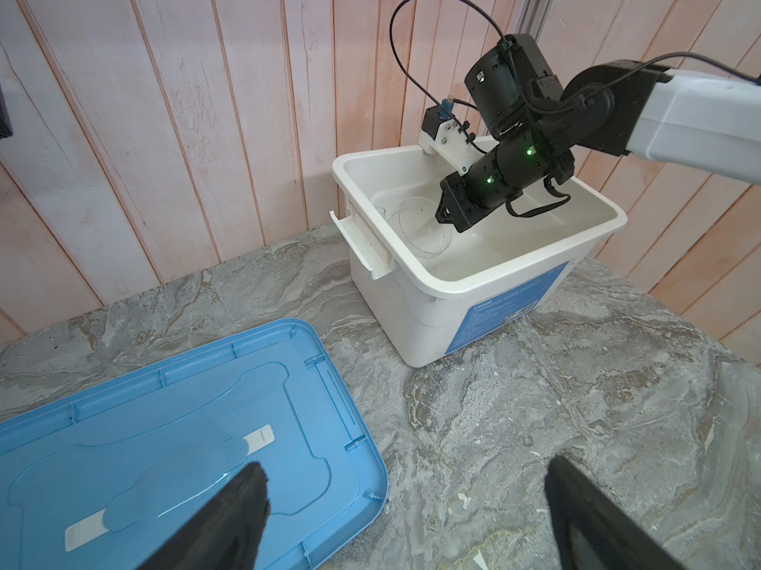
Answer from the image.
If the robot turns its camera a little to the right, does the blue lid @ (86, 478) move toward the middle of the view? no
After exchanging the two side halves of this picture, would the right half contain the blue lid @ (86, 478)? yes
